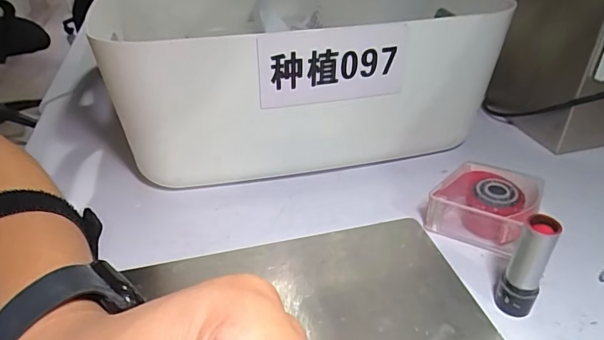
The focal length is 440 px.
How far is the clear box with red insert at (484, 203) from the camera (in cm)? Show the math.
Opposite edges: (430, 192), (526, 221)
Actual size ≈ 6.7 cm
Apparent size = √((526 − 430)² + (221 − 192)²) = 100 px
Distance from the camera = focal length × actual size / apparent size = 440 × 6.7 / 100 = 29.5 cm
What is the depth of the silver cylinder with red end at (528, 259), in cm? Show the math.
Opposite edges: (551, 216), (506, 314)
Actual size ≈ 5.6 cm
Apparent size = √((551 − 506)² + (314 − 216)²) = 108 px
Distance from the camera = focal length × actual size / apparent size = 440 × 5.6 / 108 = 22.8 cm
